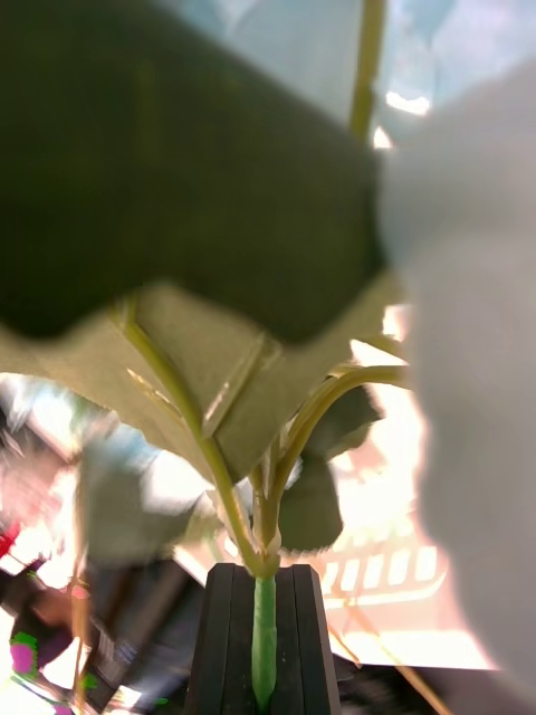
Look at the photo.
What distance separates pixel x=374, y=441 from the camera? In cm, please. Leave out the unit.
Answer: 36.0
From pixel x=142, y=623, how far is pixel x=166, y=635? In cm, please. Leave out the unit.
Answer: 4.2
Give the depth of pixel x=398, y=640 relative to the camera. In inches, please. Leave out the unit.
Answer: 19.9
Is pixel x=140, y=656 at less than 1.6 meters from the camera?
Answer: Yep
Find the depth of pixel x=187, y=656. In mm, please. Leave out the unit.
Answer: 688
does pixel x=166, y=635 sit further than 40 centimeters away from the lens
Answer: Yep
